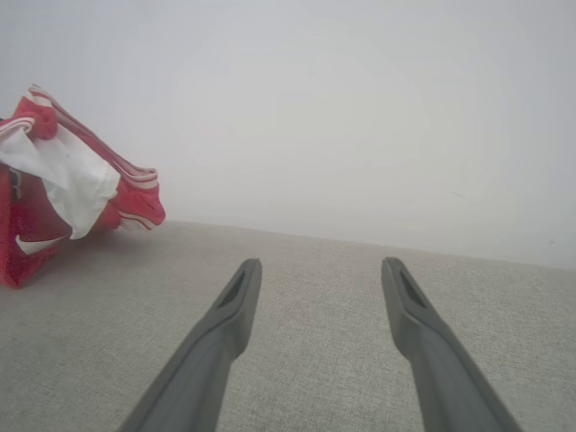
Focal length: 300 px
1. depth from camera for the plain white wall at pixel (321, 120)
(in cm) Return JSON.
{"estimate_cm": 49}
